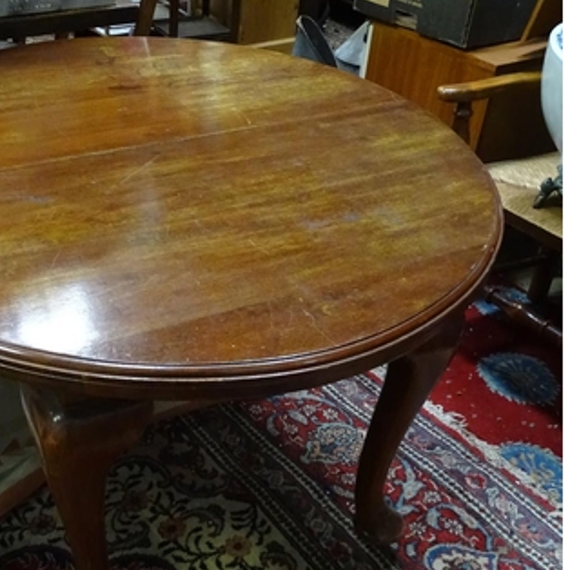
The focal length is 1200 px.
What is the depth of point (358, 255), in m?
1.951
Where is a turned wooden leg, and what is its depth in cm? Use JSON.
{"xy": [80, 496], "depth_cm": 200.9}
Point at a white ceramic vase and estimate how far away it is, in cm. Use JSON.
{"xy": [554, 86], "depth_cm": 259.1}
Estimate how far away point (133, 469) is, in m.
2.621
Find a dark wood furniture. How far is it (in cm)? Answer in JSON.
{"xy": [162, 245], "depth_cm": 196.7}
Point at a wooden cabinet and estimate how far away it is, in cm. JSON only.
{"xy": [458, 66], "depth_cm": 313.3}
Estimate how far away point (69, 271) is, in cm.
191.8
